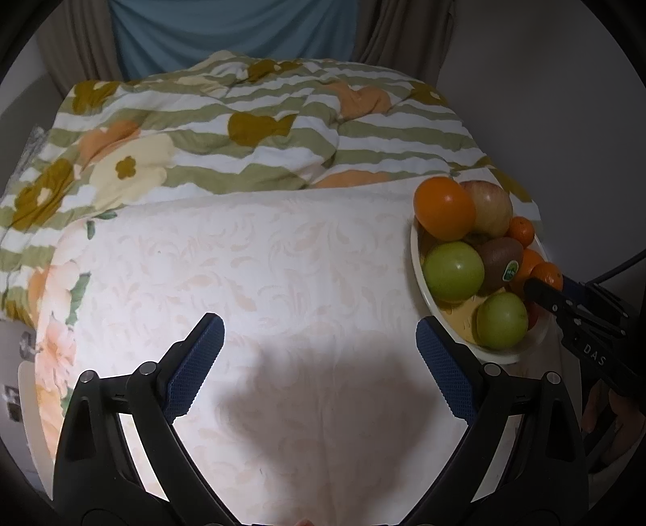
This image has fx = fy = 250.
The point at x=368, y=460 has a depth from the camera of 14 centimetres.
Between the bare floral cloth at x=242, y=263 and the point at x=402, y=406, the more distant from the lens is the bare floral cloth at x=242, y=263.
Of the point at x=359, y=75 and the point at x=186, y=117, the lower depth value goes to the point at x=186, y=117.
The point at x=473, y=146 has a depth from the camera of 64 centimetres.
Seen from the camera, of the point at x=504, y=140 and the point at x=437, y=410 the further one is the point at x=504, y=140.
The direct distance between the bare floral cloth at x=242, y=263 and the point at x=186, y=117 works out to 63 centimetres.
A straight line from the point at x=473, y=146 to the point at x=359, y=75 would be 54 centimetres long.
